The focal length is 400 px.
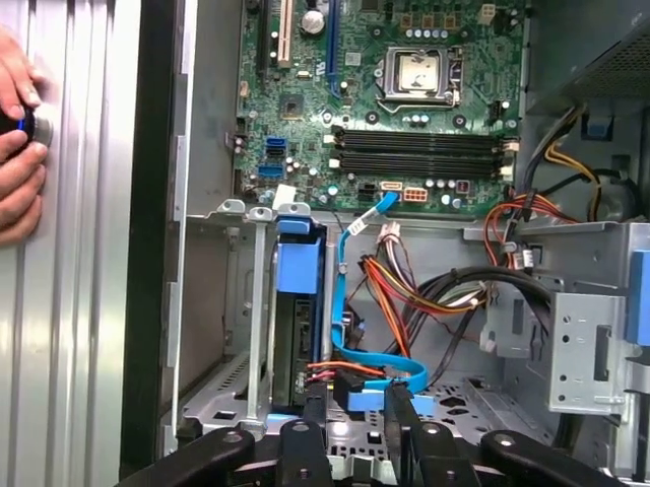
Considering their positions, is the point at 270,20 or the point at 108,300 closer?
the point at 270,20

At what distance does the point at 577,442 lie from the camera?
22.3 cm

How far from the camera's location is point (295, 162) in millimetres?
346

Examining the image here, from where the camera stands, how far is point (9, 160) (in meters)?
0.357

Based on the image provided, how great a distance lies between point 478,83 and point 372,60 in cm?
9.5

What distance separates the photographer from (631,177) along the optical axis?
346 mm

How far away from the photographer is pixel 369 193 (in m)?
0.345

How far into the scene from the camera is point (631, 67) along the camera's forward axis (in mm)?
257

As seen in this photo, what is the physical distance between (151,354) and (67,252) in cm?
25.4

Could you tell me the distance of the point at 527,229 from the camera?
308 mm

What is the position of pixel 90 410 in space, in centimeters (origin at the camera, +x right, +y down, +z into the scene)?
(-23.1, 16.0, 39.2)

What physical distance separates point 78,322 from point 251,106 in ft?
0.882

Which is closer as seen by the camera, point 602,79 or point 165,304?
point 165,304

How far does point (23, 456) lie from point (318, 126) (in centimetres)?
43.3

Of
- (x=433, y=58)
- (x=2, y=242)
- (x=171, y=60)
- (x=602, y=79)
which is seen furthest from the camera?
(x=2, y=242)

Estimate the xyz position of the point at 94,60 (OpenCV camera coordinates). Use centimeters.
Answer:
(-22.5, -18.4, 38.8)

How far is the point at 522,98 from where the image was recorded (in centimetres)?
35.3

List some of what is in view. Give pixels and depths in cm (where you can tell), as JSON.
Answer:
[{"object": "disk", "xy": [300, 316], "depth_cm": 22.1}, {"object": "cables", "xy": [406, 294]}, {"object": "blue cable", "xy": [339, 294]}]
